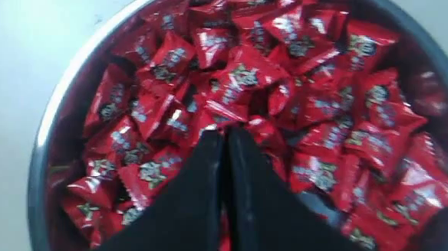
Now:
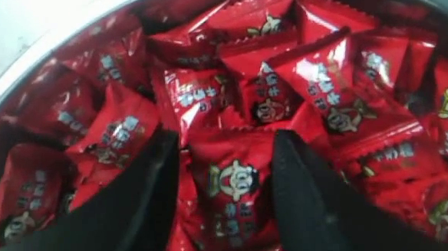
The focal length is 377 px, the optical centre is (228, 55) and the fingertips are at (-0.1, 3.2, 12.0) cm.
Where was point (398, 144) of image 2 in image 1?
[326, 63]
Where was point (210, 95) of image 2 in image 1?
[224, 41]
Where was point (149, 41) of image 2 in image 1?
[190, 10]
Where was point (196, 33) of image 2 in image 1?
[216, 6]
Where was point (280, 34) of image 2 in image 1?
[265, 5]
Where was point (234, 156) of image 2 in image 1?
[239, 65]
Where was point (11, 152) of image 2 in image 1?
[107, 68]
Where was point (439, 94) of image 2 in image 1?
[349, 37]
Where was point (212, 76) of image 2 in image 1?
[224, 32]
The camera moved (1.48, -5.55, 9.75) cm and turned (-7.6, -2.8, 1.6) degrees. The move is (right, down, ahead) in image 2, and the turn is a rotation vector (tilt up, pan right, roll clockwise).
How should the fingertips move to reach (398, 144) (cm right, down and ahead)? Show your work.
In image 1: (326, 63)
Lens distortion: small
Without the rotation = (326, 63) rotated by (7.6, 2.8, -1.6) degrees = (346, 10)
Parallax in y = 10 - 144 = -134 px
Pixels from centre = 10 - 55 = -45 px
Depth = (focal length · move down - pixels from centre · move ahead) / parallax = (377 · (-5.55) - (-45) · 9.75) / (-134) = (-2092.35 - (-438.75)) / (-134) = -1653.6 / (-134) = 12.3 cm
Right of the camera = (x - centre x) · depth / focal length = (398 - 228) · 12.3 / 377 = 5.5 cm
Down from the camera = (y - centre y) · depth / focal length = (144 - 55) · 12.3 / 377 = 2.9 cm
From the fingertips = (right, down, depth) - fingertips = (5.5, 2.9, 12.3) - (-0.1, 3.2, 12.0) = (5.6, -0.3, 0.3) cm
If I closed now, would that point be between the fingertips? no
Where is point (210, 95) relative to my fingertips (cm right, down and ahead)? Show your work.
In image 1: (224, 41)
Lens distortion: small
Without the rotation = (224, 41) rotated by (7.6, 2.8, -1.6) degrees = (241, -10)
Parallax in y = -10 - 95 = -105 px
Pixels from centre = -10 - 55 = -65 px
Depth = (focal length · move down - pixels from centre · move ahead) / parallax = (377 · (-5.55) - (-65) · 9.75) / (-105) = (-2092.35 - (-633.75)) / (-105) = -1458.6 / (-105) = 13.9 cm
Right of the camera = (x - centre x) · depth / focal length = (210 - 228) · 13.9 / 377 = -0.7 cm
Down from the camera = (y - centre y) · depth / focal length = (95 - 55) · 13.9 / 377 = 1.5 cm
From the fingertips = (right, down, depth) - fingertips = (-0.7, 1.5, 13.9) - (-0.1, 3.2, 12.0) = (-0.6, -1.7, 1.9) cm
If I closed now, would that point be between the fingertips? no
